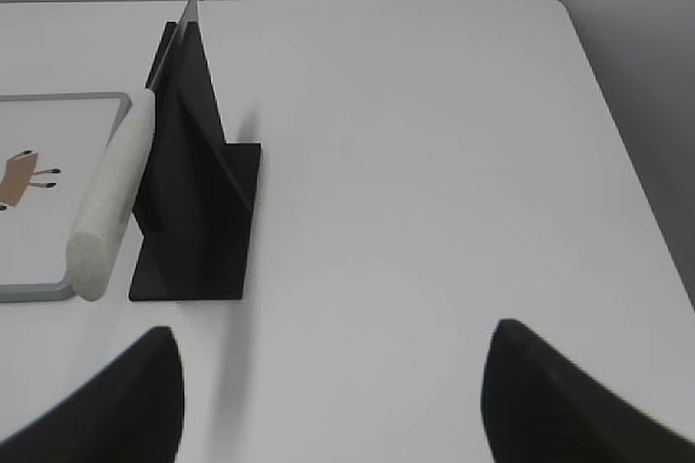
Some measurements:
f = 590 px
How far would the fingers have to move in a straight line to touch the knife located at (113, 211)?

I estimate 18.4 cm.

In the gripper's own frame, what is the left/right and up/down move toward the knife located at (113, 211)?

It's 9.7 cm left and 2.3 cm down.

